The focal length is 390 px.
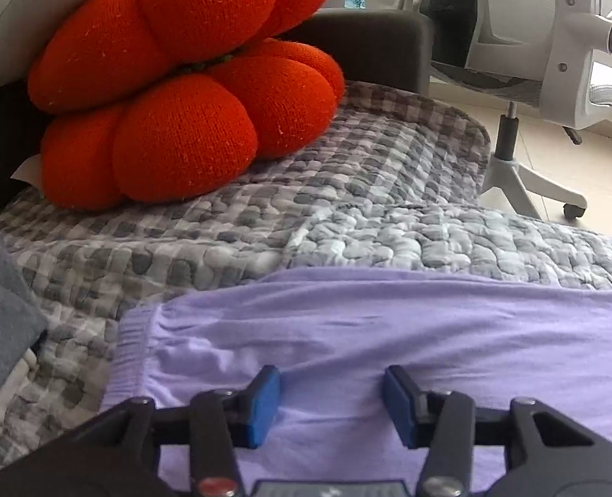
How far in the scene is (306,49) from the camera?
41.9cm

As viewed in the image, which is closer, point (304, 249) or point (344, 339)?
point (344, 339)

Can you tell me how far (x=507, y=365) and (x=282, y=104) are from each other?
0.931 ft

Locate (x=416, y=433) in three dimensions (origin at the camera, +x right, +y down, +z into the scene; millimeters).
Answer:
(30, 51, 94)

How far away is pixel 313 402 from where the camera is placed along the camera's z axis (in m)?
0.147

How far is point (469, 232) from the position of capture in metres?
0.236

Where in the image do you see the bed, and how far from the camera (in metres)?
(385, 163), 0.386 metres

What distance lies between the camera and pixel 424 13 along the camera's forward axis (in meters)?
0.615

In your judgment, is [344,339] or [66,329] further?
[66,329]

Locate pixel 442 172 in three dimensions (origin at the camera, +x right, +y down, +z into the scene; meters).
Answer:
(0.168, -0.097, 0.451)

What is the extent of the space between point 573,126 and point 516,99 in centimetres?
11.7

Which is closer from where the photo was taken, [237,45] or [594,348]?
[594,348]

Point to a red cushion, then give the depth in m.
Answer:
[190,70], 0.357 m

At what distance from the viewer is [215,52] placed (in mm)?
321

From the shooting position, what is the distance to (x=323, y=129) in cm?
37.6

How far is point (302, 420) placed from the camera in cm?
14.0

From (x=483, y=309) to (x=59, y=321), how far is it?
0.874 ft

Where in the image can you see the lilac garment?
[437,334]

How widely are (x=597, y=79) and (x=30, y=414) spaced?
0.895 metres

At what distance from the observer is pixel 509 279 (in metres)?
0.194
